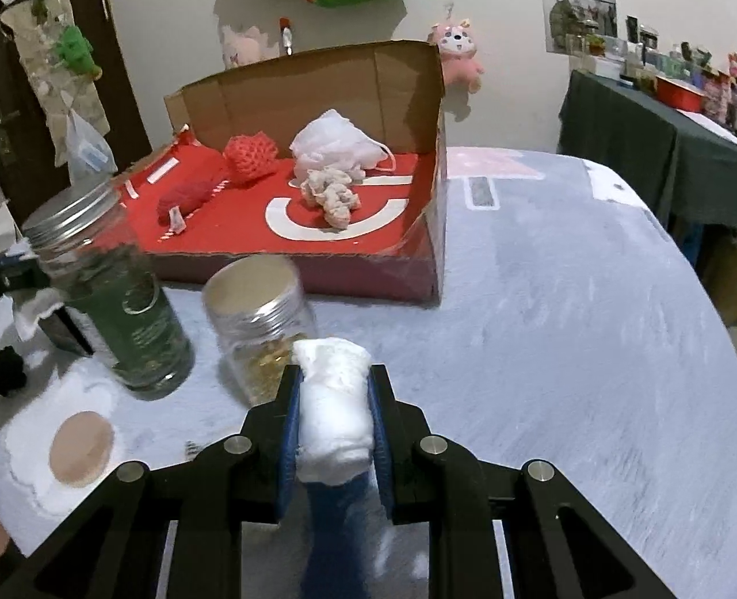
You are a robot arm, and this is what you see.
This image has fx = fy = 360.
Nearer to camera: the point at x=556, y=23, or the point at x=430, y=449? The point at x=430, y=449.
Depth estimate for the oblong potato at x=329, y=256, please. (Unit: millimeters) Not in view.
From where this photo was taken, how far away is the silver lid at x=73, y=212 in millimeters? 112 millimeters.
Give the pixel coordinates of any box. x=335, y=281
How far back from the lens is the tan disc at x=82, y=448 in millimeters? 143 millimeters.
